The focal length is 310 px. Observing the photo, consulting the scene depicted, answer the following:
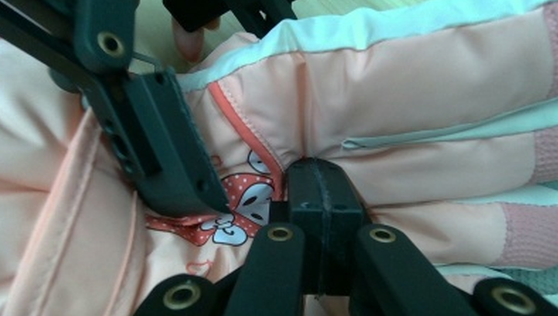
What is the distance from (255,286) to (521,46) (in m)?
0.108

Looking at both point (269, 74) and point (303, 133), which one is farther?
point (303, 133)

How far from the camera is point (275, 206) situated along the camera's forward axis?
0.090 metres

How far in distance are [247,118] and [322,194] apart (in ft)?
0.169

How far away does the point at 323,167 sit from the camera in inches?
3.93

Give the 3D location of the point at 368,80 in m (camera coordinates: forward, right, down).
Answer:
(0.101, 0.030, -0.026)

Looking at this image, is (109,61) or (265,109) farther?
(265,109)

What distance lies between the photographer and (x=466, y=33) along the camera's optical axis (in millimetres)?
91

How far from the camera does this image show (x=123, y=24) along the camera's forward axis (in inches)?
3.31

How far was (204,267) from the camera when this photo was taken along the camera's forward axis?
10.9 centimetres

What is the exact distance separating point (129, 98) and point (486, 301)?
0.352 ft

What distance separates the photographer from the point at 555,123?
0.289 ft

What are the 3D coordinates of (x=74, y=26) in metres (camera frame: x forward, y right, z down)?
(0.082, -0.054, -0.035)

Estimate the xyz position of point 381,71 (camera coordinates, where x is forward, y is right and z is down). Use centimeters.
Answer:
(9.2, 3.1, -2.6)

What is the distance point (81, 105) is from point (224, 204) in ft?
0.263

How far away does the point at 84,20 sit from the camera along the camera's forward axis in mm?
80

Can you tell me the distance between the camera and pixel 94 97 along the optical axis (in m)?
0.094

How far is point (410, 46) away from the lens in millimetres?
82

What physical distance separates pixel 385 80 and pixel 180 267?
0.097 metres

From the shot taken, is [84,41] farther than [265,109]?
No

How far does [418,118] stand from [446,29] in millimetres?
28
